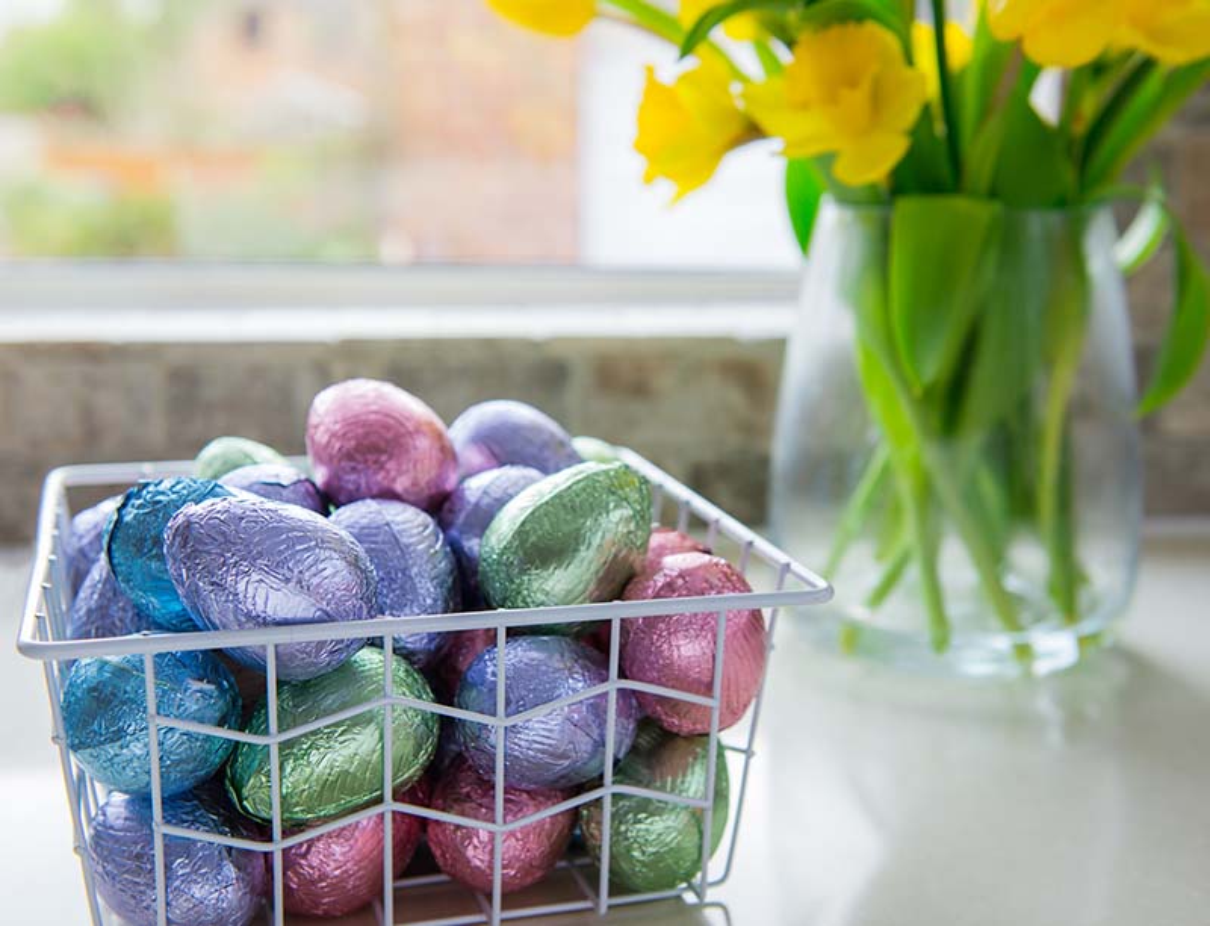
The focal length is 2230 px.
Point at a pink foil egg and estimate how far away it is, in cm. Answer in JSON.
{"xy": [693, 643], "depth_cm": 52.2}
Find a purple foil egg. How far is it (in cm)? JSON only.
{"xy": [271, 577], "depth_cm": 48.3}
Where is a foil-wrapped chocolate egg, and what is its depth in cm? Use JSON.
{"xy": [336, 745], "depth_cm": 49.8}
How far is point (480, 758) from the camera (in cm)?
51.6
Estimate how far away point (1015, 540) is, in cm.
68.9
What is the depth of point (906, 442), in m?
0.678
